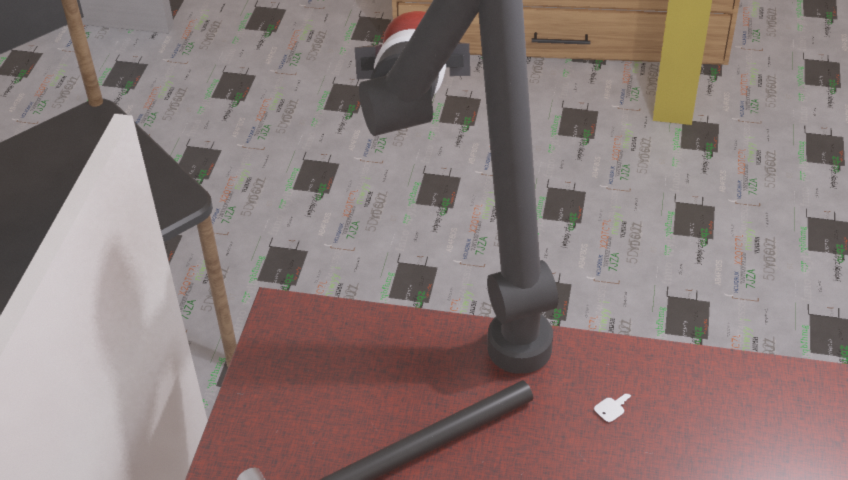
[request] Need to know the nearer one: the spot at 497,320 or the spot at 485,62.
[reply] spot at 485,62
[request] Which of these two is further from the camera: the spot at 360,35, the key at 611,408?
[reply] spot at 360,35
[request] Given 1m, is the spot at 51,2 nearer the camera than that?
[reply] No
